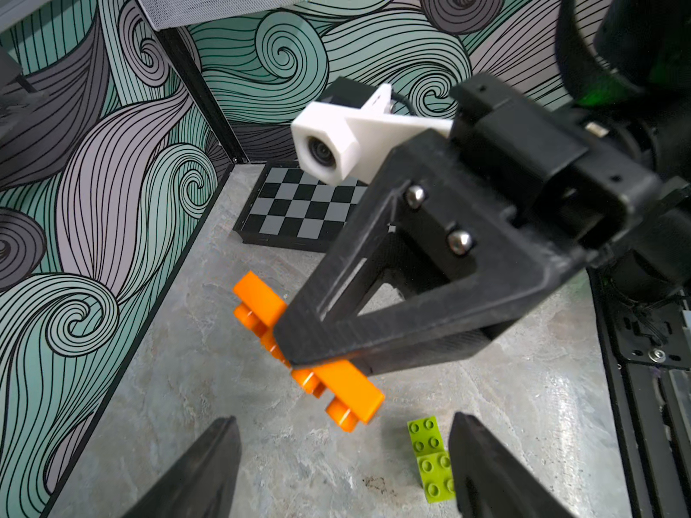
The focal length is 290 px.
What's the distance between the surface at <446, 87> and the surface at <591, 340>? Tell me briefly. Approximately 450 millimeters.
The surface at <591, 340> — depth? Answer in a sentence. That's 380 millimeters.
Estimate depth: the surface at <497, 449>. Tell me briefly. Close to 75 millimeters.
Work out how far the surface at <82, 466> is from the camera's viewpoint. Answer in a sentence. I'd say 426 millimeters.
nearer the camera? the surface at <411, 99> or the surface at <305, 365>
Tell me briefly. The surface at <305, 365>, I think.
